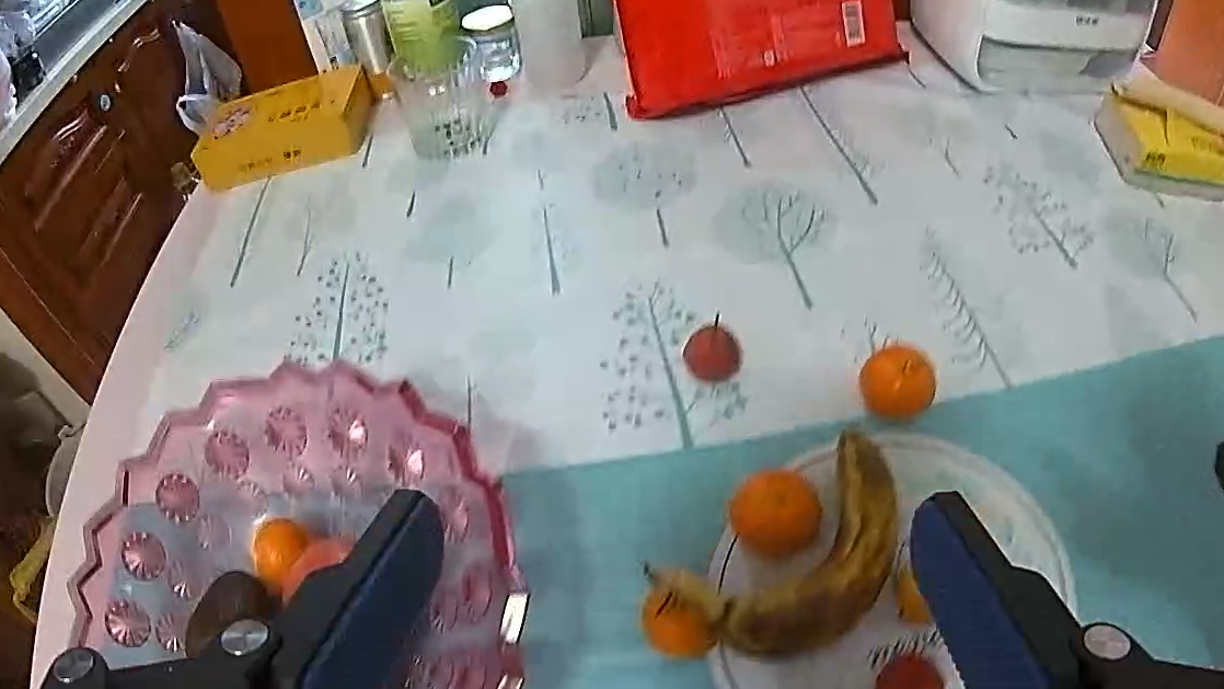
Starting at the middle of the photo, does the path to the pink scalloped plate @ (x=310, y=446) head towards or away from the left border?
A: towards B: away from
A: towards
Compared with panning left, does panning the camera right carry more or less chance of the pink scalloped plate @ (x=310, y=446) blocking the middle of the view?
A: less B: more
A: less
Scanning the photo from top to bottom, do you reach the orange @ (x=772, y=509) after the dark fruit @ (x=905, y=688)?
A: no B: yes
A: no
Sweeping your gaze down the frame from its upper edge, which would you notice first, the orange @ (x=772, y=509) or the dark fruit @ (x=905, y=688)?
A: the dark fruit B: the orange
B: the orange
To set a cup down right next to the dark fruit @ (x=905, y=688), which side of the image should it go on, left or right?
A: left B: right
B: right
